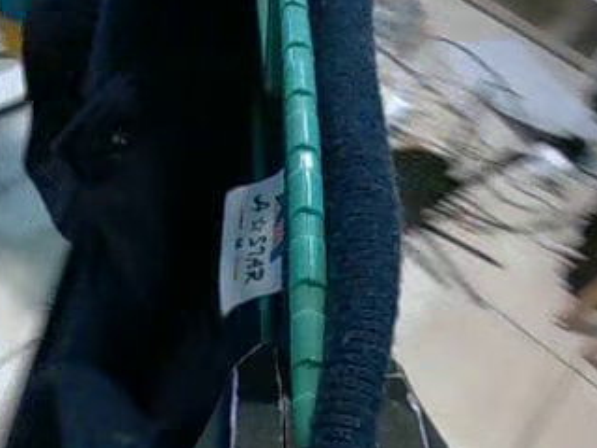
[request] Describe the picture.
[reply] A close-up of dark fabric with a white label beside a ridged green strip, held near dark gripper jaws, with a blurry, cluttered pale floor behind.
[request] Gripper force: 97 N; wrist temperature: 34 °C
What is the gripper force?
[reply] The gripper force is 97 N.
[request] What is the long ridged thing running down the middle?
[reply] A green plastic strip
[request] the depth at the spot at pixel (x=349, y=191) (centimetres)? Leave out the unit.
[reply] 8.4
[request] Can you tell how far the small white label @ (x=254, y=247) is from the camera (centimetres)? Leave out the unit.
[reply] 11.5
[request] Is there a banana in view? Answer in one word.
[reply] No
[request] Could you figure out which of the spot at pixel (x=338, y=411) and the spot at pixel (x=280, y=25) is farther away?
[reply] spot at pixel (x=280, y=25)
